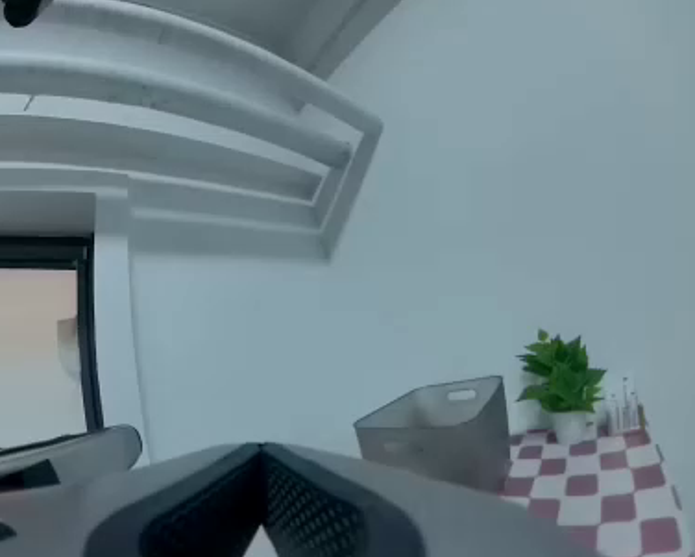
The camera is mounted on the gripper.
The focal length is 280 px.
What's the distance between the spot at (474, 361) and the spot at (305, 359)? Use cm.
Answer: About 60.4 cm.
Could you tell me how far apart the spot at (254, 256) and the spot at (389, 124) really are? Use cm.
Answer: About 79.0 cm.
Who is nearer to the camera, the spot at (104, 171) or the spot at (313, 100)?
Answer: The spot at (104, 171).
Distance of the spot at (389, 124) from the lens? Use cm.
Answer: About 115.1 cm.
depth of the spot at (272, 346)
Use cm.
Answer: About 96.4 cm.
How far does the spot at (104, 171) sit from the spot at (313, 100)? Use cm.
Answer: About 77.7 cm.
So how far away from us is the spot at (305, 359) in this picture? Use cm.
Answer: About 105.8 cm.
